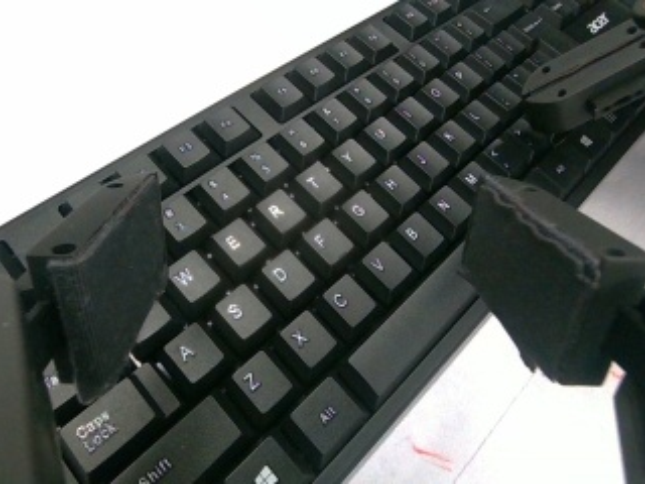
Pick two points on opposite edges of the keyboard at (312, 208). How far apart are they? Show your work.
Real size ≈ 13.1 cm
Opposite edges: (244, 87), (417, 392)
Size in pixels = √((417 - 244)² + (392 - 87)²) = 351 px
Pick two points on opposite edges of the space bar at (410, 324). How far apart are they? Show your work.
Real size ≈ 1.5 cm
Opposite edges: (397, 311), (432, 345)
Size in pixels = √((432 - 397)² + (345 - 311)²) = 49 px
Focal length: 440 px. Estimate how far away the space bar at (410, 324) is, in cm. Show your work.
Depth = focal length · real size / size in pixels = 440 · 1.5 / 49 = 13.5 cm
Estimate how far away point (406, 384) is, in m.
0.136
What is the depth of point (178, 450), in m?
0.116
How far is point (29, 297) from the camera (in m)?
0.074
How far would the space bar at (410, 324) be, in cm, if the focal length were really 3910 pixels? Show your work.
Depth = focal length · real size / size in pixels = 3910 · 1.5 / 49 = 119.7 cm
